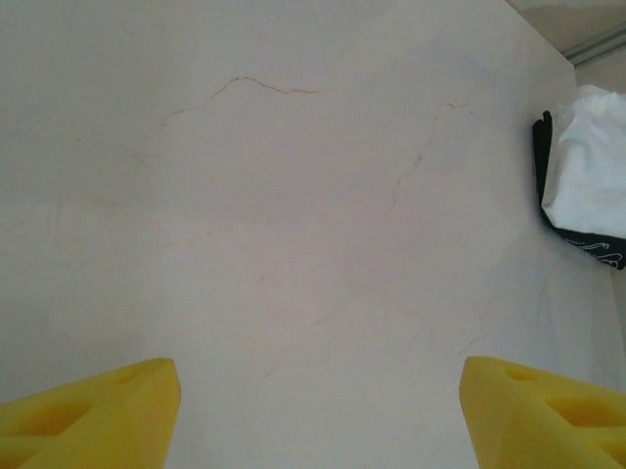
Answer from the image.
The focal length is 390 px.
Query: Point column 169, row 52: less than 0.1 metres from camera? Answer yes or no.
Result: no
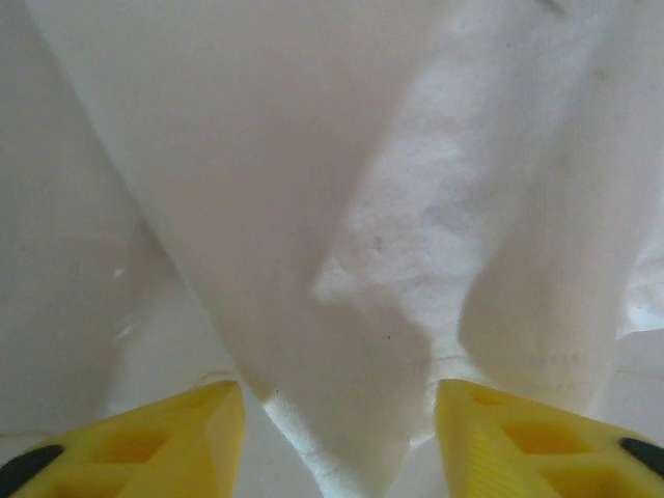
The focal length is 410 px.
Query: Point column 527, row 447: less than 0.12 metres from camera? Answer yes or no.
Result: yes
